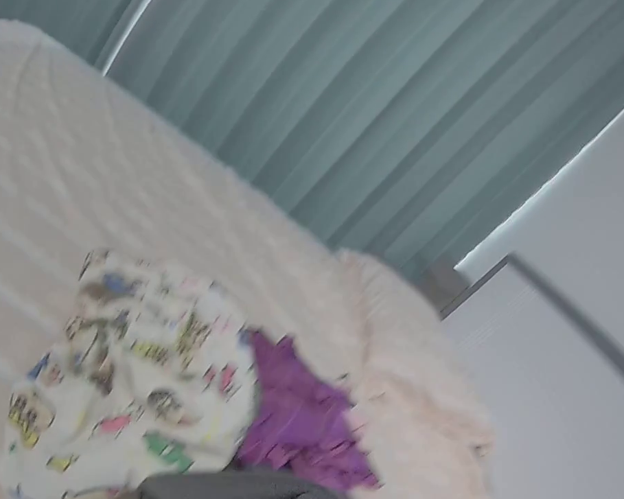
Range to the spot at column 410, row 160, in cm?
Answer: 152 cm
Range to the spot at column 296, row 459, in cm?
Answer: 33 cm
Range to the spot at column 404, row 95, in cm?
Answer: 142 cm
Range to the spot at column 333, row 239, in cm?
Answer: 165 cm
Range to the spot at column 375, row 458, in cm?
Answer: 51 cm
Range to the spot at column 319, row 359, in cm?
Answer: 64 cm
